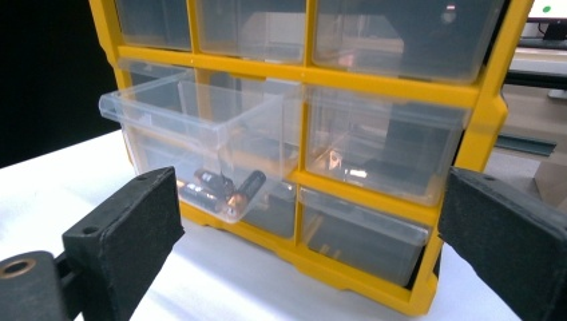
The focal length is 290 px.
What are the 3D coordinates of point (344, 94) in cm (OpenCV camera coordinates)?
(4.7, -5.0, 22.1)

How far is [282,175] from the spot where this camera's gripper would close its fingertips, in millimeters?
145

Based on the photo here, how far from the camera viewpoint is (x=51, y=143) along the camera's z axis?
2.179ft

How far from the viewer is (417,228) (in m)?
0.23

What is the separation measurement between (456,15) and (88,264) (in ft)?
0.70

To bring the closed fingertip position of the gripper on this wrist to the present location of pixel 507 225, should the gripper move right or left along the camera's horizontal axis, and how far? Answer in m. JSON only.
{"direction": "right", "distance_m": 0.046}

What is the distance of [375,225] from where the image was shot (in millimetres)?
244

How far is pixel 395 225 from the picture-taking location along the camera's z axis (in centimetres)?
23.8

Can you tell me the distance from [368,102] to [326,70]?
0.132 feet

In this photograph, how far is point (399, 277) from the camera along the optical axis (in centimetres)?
26.8

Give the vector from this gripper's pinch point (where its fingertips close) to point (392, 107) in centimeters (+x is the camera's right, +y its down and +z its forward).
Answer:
(6.9, -4.4, 9.3)

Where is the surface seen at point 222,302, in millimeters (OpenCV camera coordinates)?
(-59, 139, 282)

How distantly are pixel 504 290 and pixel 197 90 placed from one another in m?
0.25

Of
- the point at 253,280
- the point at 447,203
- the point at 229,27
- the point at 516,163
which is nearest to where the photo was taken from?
the point at 447,203

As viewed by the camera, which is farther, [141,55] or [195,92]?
[141,55]

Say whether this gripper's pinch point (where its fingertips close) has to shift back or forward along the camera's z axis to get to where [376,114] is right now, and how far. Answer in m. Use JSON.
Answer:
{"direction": "forward", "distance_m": 0.100}

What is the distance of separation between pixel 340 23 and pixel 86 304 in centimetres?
21.2

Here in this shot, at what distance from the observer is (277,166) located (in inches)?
9.67

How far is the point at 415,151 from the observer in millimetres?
214

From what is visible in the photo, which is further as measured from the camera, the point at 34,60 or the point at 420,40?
the point at 34,60

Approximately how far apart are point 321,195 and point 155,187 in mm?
202

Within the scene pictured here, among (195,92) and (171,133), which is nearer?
(171,133)

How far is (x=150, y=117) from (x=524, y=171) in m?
1.48

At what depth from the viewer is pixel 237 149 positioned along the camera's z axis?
0.19m

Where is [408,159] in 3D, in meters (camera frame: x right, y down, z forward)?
(0.095, 0.000, 0.219)

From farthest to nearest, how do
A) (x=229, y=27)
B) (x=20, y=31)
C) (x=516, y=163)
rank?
(x=516, y=163)
(x=20, y=31)
(x=229, y=27)

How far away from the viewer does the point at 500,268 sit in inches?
2.89
